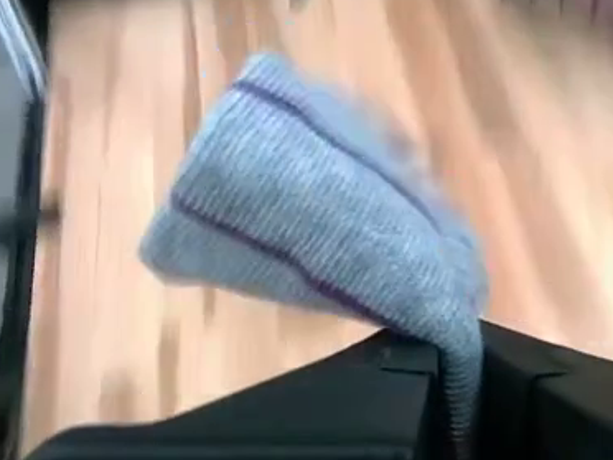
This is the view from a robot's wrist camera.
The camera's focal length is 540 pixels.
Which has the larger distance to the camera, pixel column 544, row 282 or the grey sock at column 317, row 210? pixel column 544, row 282
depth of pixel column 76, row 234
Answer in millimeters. 455 mm
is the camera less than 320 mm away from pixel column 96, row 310 no
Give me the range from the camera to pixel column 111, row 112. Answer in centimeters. 50.9 cm
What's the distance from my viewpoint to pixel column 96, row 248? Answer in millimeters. 444 mm
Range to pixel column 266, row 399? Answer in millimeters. 54 mm
